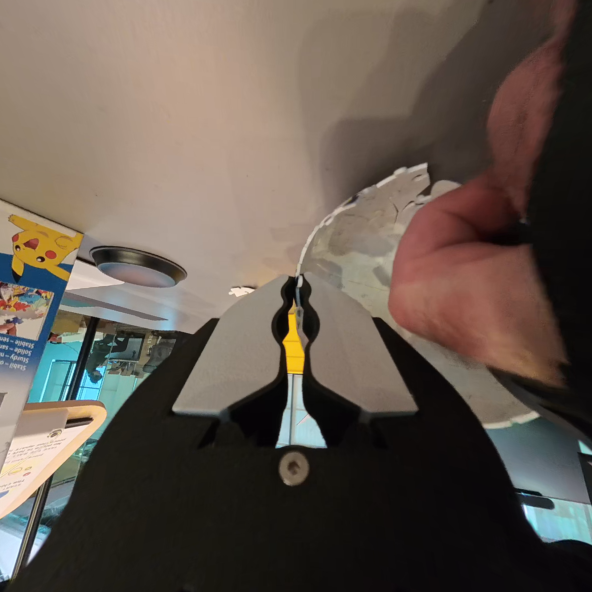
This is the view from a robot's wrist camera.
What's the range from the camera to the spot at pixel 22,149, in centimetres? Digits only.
12.9
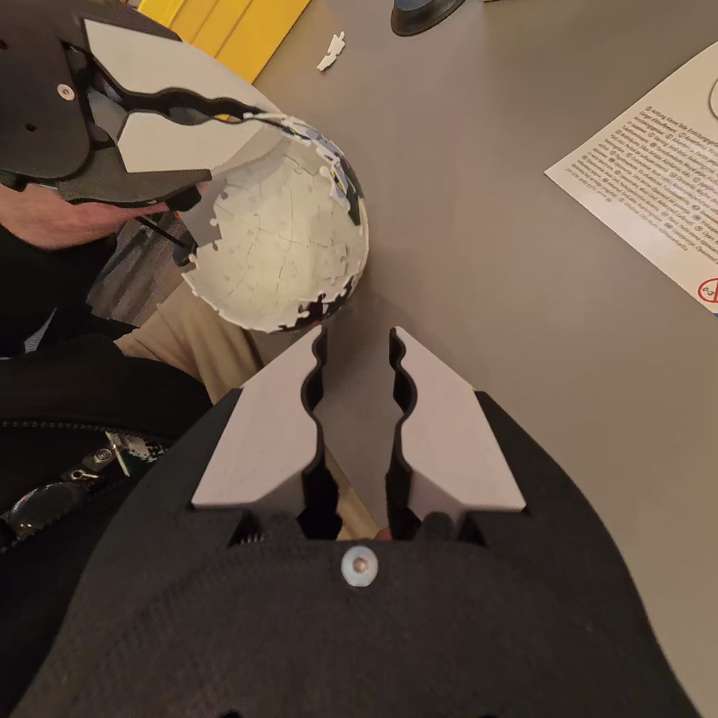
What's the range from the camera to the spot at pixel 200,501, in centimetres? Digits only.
6.3
